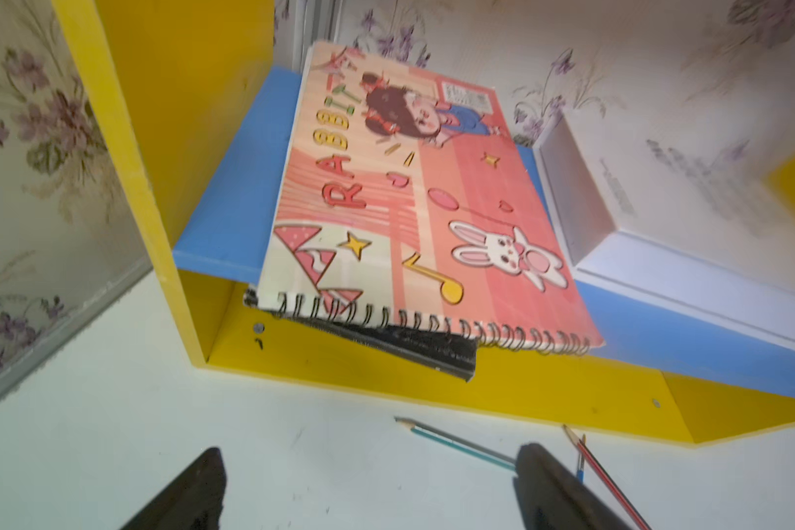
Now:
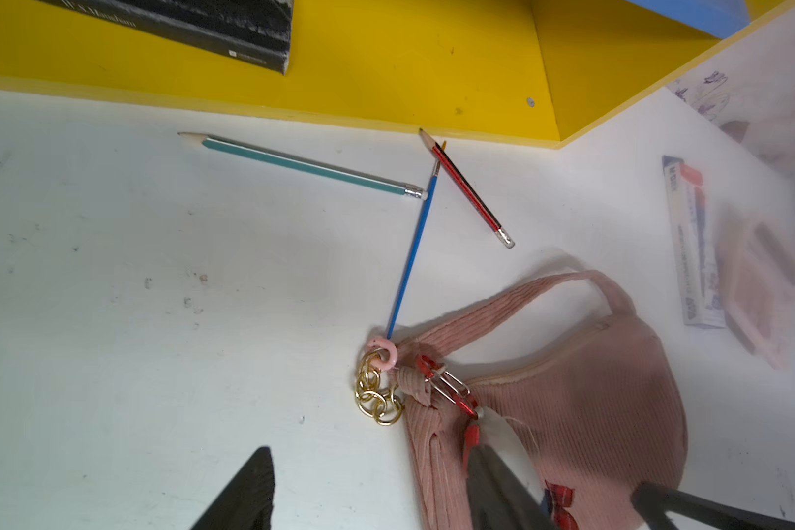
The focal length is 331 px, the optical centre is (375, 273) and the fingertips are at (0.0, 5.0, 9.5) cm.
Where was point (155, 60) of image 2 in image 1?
[391, 371]
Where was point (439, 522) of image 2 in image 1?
out of view
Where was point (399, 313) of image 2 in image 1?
out of view
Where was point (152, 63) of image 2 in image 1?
[389, 373]
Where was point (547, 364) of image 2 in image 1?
out of view
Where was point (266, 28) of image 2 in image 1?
[461, 355]
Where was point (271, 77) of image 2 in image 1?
[458, 383]
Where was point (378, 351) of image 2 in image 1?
out of view
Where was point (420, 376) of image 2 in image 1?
out of view
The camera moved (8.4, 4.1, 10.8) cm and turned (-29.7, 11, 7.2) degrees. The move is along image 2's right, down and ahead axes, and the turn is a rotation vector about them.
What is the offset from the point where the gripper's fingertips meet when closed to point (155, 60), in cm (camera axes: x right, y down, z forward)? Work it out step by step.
In image 1: (391, 371)
Lens distortion: small
Without the rotation = (391, 371) rotated by (29.7, -11, -7.2) degrees = (327, 197)
Disparity in x = 327 - 155 = 172 px
Pixels from centre = 327 - 375 = -48 px
Depth = (focal length * move right - pixels from centre * move ahead) / disparity = (331 * 8.4 - (-48) * 10.8) / 172 = (2780.4 - (-518.4)) / 172 = 3298.8 / 172 = 19.2 cm
Right of the camera ≈ -12.8 cm
Down from the camera ≈ -11.6 cm
From the fingertips = (right, down, depth) - fingertips = (-12.8, -11.6, 19.2) - (0.0, 5.0, 9.5) = (-12.8, -16.6, 9.7) cm
Between the fingers? no
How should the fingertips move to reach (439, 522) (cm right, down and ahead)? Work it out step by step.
In image 1: out of view, so can't triangulate
Depth ≈ 20.5 cm
Right of the camera ≈ 3.9 cm
Down from the camera ≈ 14.5 cm
From the fingertips = (right, down, depth) - fingertips = (3.9, 14.5, 20.5) - (0.0, 5.0, 9.5) = (3.9, 9.5, 11.0) cm
Between the fingers? no
